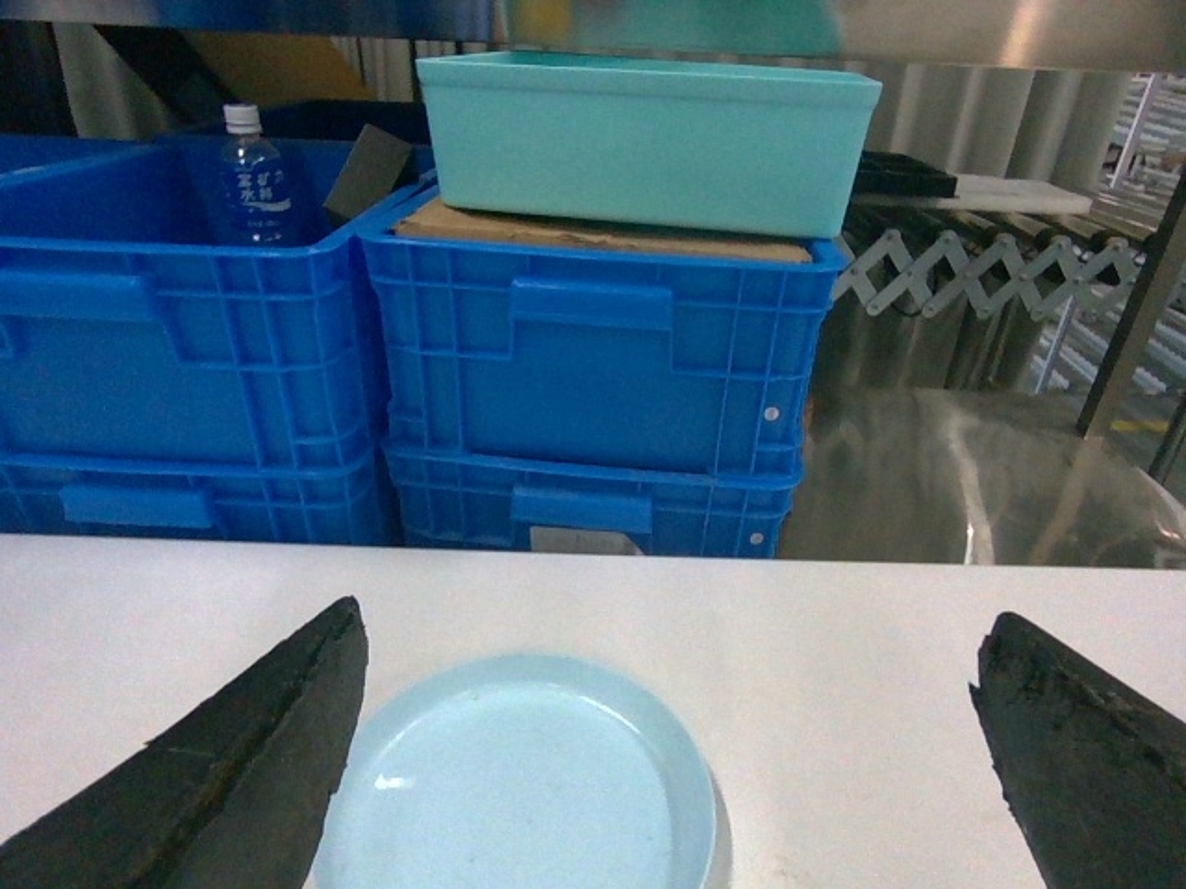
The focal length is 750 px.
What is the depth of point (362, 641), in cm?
10.0
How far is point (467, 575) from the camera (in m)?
0.507
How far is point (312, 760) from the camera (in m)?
0.084
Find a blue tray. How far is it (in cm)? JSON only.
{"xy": [519, 778], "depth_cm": 37.0}
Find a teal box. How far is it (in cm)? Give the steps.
Location: (647, 134)
Endpoints: (430, 130), (861, 157)
Size in pixels = √((861 − 430)² + (157 − 130)²) = 432 px
Physical size ≈ 29.7 cm
Depth = focal length × physical size ÷ size in pixels = 750 × 29.7 ÷ 432 = 51.6 cm
